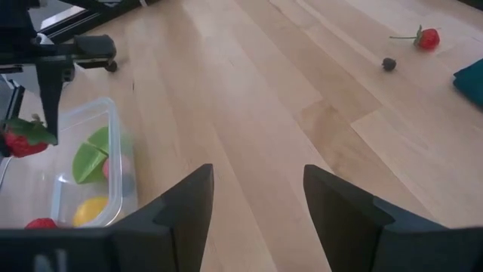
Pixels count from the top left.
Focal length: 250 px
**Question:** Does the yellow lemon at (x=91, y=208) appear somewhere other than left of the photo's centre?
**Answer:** No

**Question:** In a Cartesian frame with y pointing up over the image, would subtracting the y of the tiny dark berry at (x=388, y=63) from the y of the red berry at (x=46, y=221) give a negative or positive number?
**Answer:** Negative

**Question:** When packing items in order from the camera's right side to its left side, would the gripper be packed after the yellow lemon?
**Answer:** No

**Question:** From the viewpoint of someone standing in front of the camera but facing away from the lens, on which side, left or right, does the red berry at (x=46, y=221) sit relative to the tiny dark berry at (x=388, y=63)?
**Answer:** Left

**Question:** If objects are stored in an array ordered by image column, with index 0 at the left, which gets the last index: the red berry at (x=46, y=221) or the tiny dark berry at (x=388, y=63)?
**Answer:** The tiny dark berry

